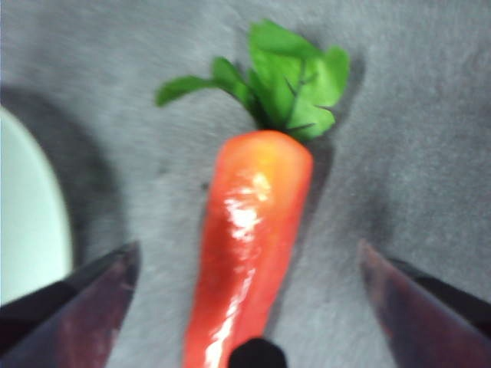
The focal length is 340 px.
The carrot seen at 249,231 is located 0.5 in from the end effector's fingertips.
